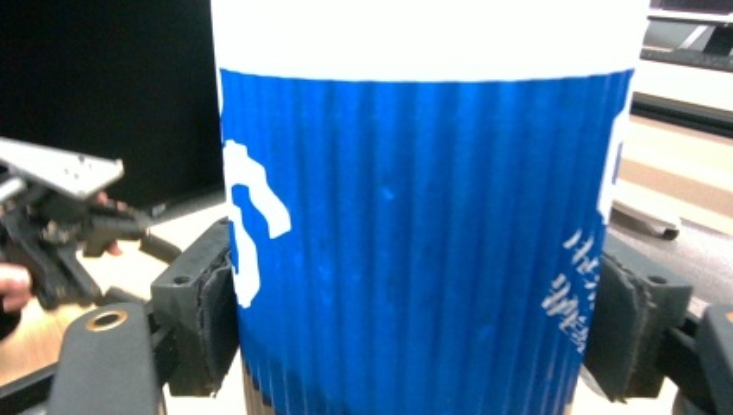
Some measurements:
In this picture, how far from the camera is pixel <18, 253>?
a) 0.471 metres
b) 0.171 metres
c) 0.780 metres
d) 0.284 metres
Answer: d
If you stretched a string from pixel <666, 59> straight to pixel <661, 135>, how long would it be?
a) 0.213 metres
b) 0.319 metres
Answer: b
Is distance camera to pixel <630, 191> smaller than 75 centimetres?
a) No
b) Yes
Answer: a
